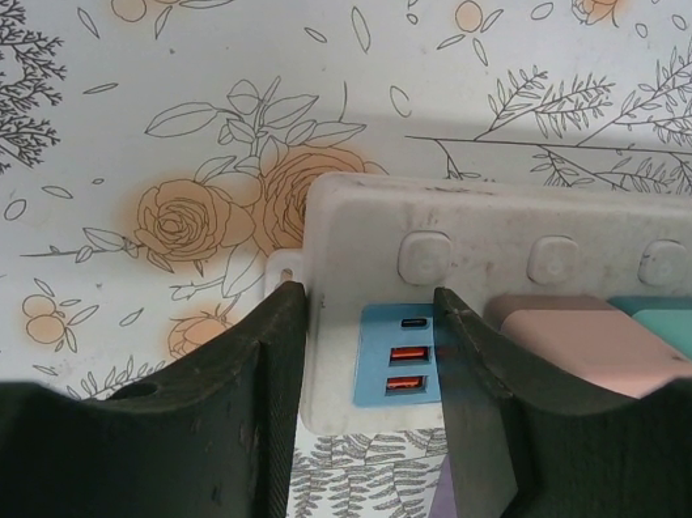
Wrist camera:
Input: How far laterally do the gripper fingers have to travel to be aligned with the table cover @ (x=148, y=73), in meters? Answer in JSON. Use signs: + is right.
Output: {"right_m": -0.062}
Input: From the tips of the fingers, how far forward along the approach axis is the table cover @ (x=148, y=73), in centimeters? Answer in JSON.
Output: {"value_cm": 4.3}
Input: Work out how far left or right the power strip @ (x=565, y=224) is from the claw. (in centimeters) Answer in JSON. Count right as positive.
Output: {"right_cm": 5.9}
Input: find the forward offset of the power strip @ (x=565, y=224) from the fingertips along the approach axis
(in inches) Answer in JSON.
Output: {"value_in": 0.8}
